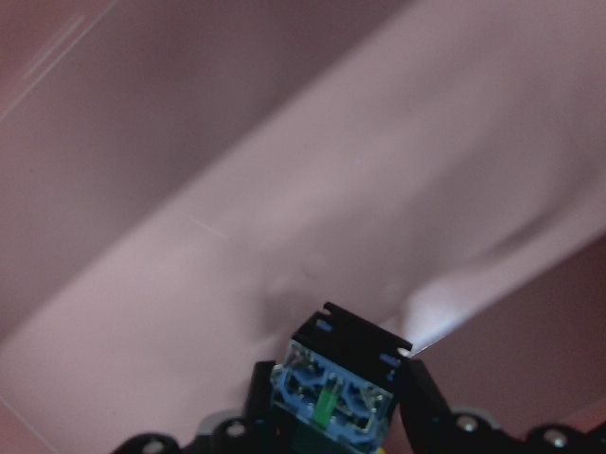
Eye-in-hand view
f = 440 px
(1) Find the real distance, not the image one, between the button @ (336, 375) and the spot at (159, 150). Answer in a sentence.
Solution: That's roughly 3.8 inches.
(2) What distance is the button @ (336, 375) from the camera at? Tell me briefly.
Solution: About 4.5 inches from the camera.
(3) Work out how far the spot at (466, 159) is from the camera's viewpoint. Tell me briefly.
Solution: 5.7 inches.
(4) If you measured from the camera, would the spot at (404, 141) or the spot at (81, 279) be closer? Answer in a sentence.
Solution: The spot at (404, 141) is closest.
(5) Could you estimate how far the spot at (6, 409) is from the camera? Tell me briefly.
Solution: Maybe 7.4 inches.
(6) Quick one: depth of the spot at (159, 150)? Answer in a sentence.
Solution: The camera is 6.0 inches from the spot at (159, 150).
(7) Distance of the spot at (388, 304) from the lens? Answer in a sentence.
Solution: The depth is 6.4 inches.
